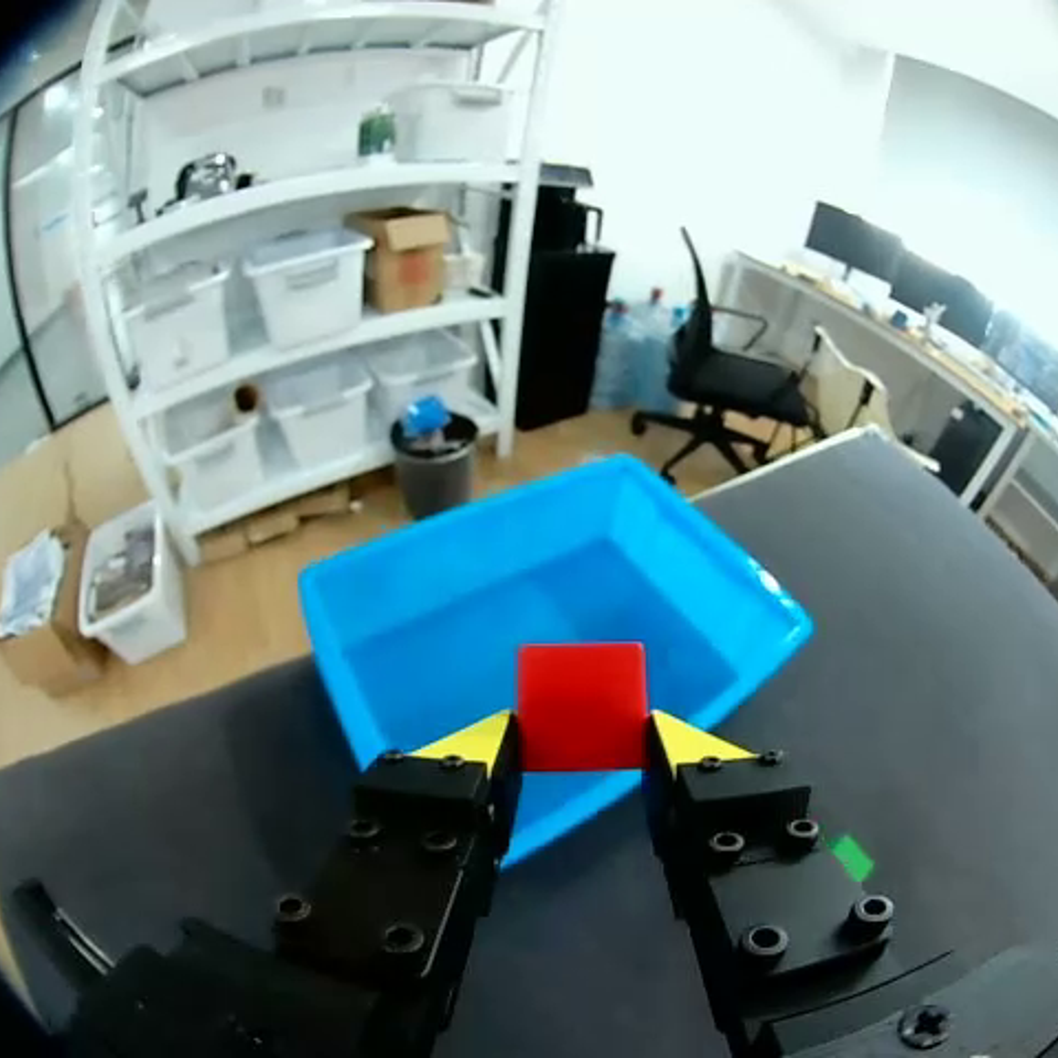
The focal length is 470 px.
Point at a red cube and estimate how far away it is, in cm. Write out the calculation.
Pixel: (580, 704)
Opposite edges: (516, 706), (646, 706)
Apparent span = 646 − 516 = 130 px
Real span ≈ 3.5 cm
Distance = focal length × real span / apparent span = 470 × 3.5 / 130 = 12.7 cm
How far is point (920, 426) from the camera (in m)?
2.237
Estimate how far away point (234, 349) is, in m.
0.838
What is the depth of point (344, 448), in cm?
121.4
